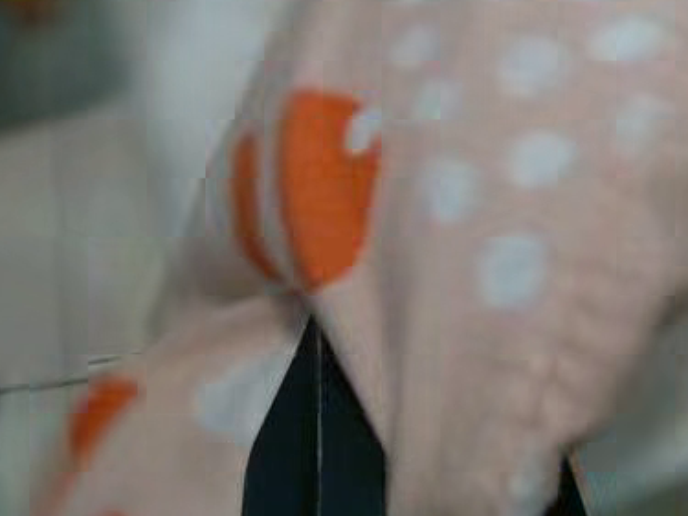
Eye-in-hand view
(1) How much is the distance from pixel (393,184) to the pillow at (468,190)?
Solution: They're about 1.1 cm apart.
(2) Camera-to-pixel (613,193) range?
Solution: The camera is 6.6 cm from pixel (613,193).
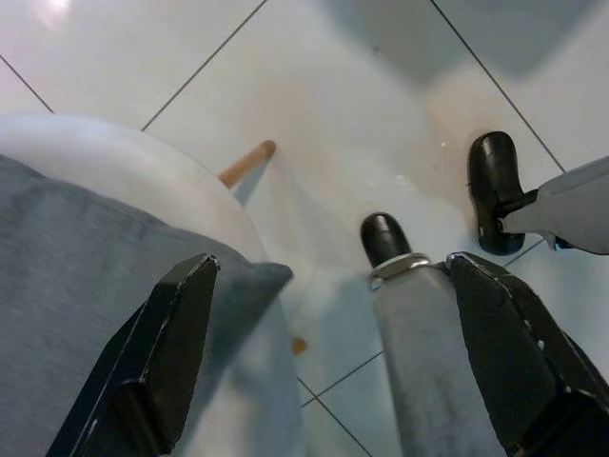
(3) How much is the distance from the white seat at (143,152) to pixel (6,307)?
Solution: They're about 12.4 cm apart.
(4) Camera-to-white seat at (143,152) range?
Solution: The camera is 26.4 cm from the white seat at (143,152).
